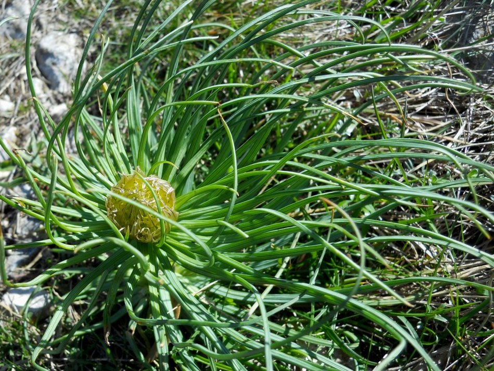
The gray stone at 59,59 is roughly 4 cm across.
The gray stone at 59,59 lies at roughly 56 cm from the camera.
